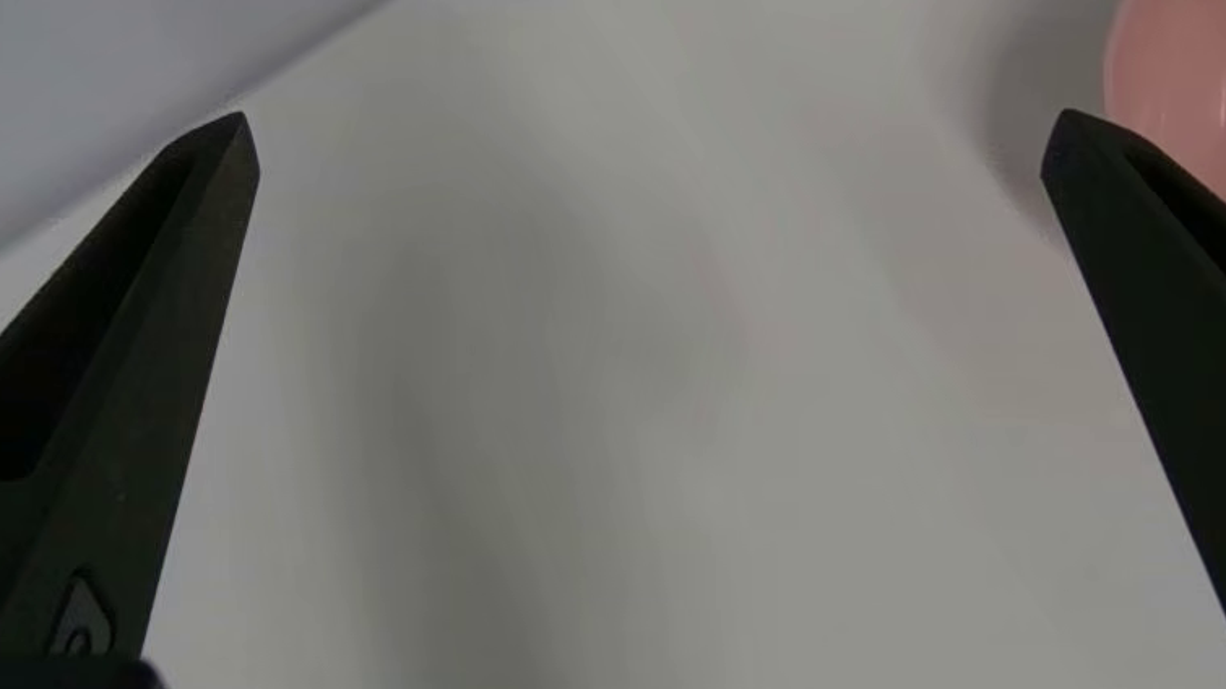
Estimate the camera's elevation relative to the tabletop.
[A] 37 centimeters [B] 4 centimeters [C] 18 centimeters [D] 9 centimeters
[A] 37 centimeters
